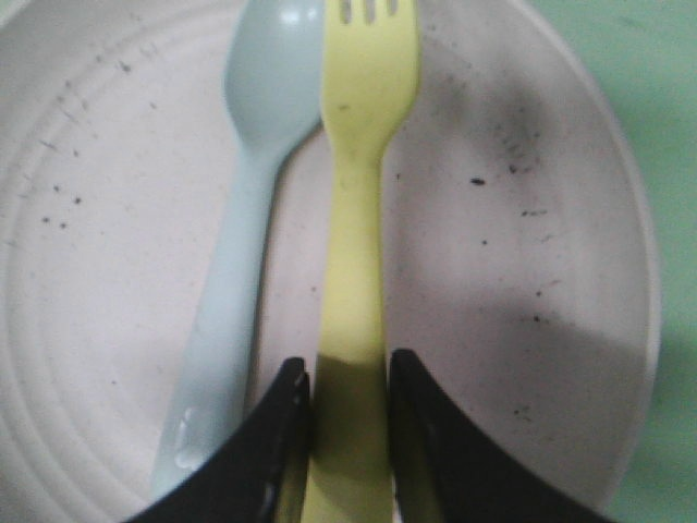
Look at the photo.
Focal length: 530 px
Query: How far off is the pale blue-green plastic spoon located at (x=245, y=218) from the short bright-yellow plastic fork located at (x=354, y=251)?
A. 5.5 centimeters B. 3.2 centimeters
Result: A. 5.5 centimeters
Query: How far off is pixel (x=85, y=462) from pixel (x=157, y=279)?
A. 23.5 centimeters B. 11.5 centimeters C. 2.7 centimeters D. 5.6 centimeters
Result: D. 5.6 centimeters
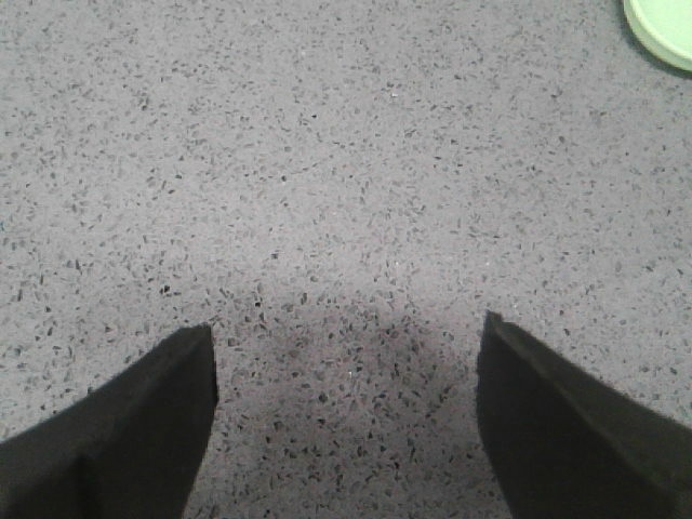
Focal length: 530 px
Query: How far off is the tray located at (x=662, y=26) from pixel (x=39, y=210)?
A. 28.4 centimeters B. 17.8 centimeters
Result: A. 28.4 centimeters
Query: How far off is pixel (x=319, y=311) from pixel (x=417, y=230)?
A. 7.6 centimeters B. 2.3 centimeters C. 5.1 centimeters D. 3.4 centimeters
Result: C. 5.1 centimeters
